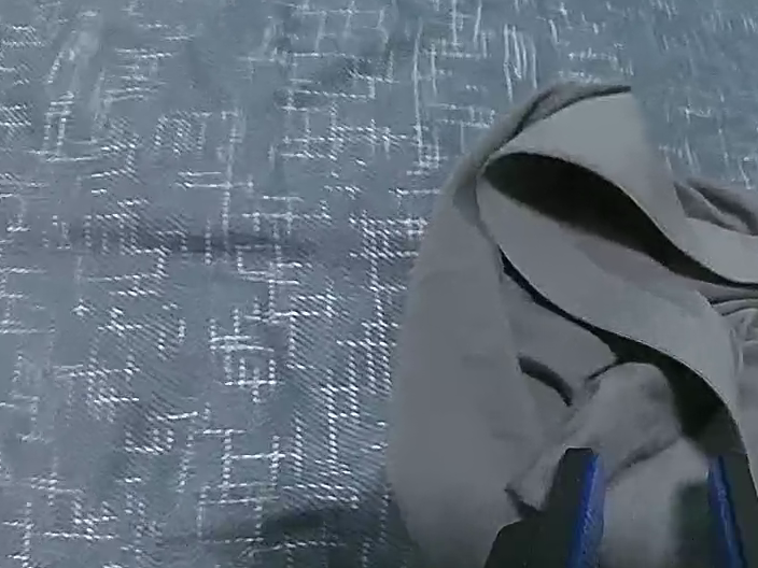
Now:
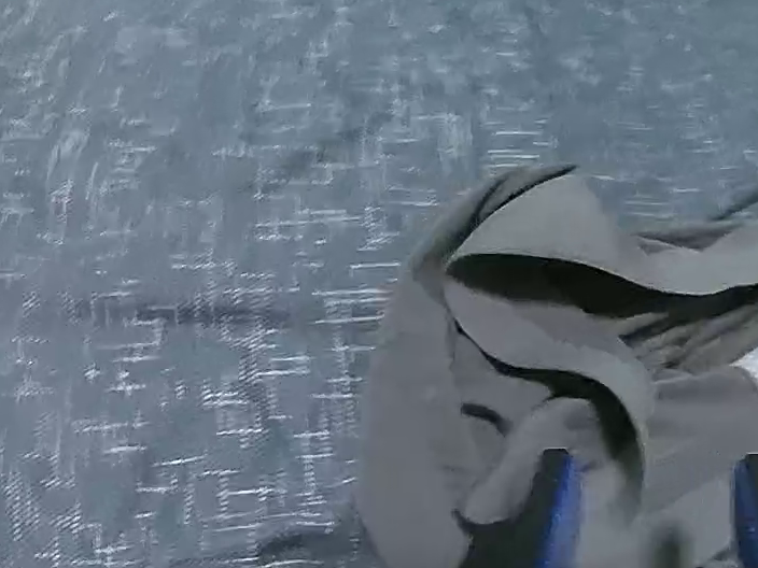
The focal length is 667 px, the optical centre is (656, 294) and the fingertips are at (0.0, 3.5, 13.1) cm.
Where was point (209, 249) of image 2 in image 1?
[226, 167]
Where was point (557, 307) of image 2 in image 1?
[618, 246]
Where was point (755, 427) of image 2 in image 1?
out of view
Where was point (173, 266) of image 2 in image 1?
[184, 185]
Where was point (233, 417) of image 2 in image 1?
[243, 366]
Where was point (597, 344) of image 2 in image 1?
[669, 297]
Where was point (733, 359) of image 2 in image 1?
out of view
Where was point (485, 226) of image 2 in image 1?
[521, 138]
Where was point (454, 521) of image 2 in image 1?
[508, 500]
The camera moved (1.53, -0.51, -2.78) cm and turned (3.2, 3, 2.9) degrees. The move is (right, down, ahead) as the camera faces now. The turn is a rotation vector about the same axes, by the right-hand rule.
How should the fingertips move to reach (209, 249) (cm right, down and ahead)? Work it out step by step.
Same point in image 1: (226, 167)
Lens distortion: too large to triangulate
Depth ~ 16.0 cm
Right of the camera ~ -12.9 cm
Down from the camera ~ -1.3 cm
From the fingertips = (right, down, depth) - fingertips = (-12.9, -1.3, 16.0) - (0.0, 3.5, 13.1) = (-12.9, -4.8, 2.9) cm
Would closing now pinch that exact spot? no
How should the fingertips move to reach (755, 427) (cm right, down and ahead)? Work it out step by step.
Same point in image 1: out of view, so can't triangulate
Depth ~ 19.4 cm
Right of the camera = (x - centre x) * depth / focal length = (755 - 656) * 19.4 / 667 = 2.9 cm
Down from the camera = (y - centre y) * depth / focal length = (427 - 294) * 19.4 / 667 = 3.9 cm
From the fingertips = (right, down, depth) - fingertips = (2.9, 3.9, 19.4) - (0.0, 3.5, 13.1) = (2.9, 0.4, 6.3) cm
Would closing now pinch that exact spot? no
